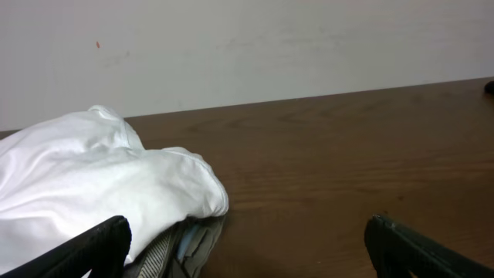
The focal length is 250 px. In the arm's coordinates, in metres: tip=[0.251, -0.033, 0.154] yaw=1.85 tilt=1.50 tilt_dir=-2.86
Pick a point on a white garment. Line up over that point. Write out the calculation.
White garment: pixel (82, 176)
Spot straight below the gripper: below the picture
Gap right in the picture ≈ -0.146 m
Gap up in the picture ≈ 0.106 m
Picture right, in the arm's axes = (cos(yaw), sin(yaw)) = (cos(1.85), sin(1.85)) = (-0.276, 0.961)
Picture up, in the arm's axes = (-sin(yaw), cos(yaw)) = (-0.961, -0.276)
Move = gap right * picture right + gap up * picture up = -0.146 * (-0.276, 0.961) + 0.106 * (-0.961, -0.276) = (-0.062, -0.170) m
New position = tip + move = (0.251, -0.033) + (-0.062, -0.170) = (0.189, -0.203) m
Length of the move = sqrt((-0.062)^2 + (-0.170)^2) = 0.181 m
Lined up before the move (within 0.02 m)? 0.181 >= 0.02, so no
